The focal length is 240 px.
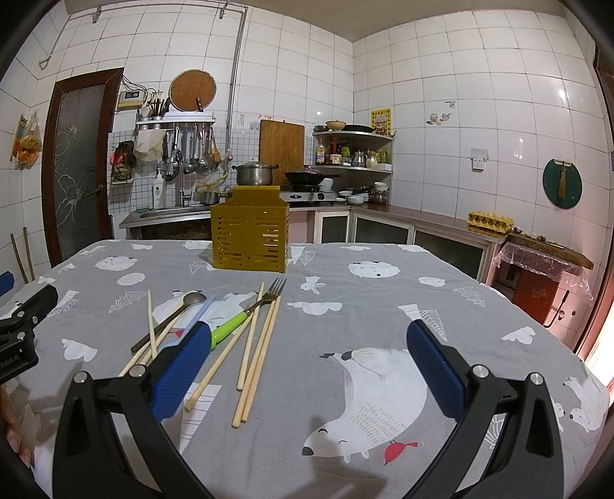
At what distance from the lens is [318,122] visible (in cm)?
202.6

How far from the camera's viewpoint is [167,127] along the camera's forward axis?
49.37 inches

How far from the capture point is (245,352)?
0.231 metres

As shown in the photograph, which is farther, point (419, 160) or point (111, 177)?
point (419, 160)

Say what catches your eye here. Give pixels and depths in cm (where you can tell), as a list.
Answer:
- dark metal spoon [180,311]: 29.2 cm
- yellow slotted utensil holder [249,234]: 44.6 cm
- low cabinet [537,284]
- green handle [230,327]: 26.3 cm

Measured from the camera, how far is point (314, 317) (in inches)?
12.36

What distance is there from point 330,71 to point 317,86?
11.48 inches

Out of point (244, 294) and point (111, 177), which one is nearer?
point (244, 294)

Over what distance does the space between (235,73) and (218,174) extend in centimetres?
87.1

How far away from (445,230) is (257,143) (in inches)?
59.85

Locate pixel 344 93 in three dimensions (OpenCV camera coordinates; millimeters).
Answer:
(395, -1688, 2096)

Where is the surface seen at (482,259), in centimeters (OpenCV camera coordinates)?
(91.2, 3.9, 98.6)

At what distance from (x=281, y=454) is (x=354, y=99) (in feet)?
9.172

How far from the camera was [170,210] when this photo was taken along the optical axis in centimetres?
129.2

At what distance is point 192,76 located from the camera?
1252mm

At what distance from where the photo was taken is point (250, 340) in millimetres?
250

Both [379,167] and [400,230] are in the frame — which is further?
[379,167]

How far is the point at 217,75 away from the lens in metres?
1.372
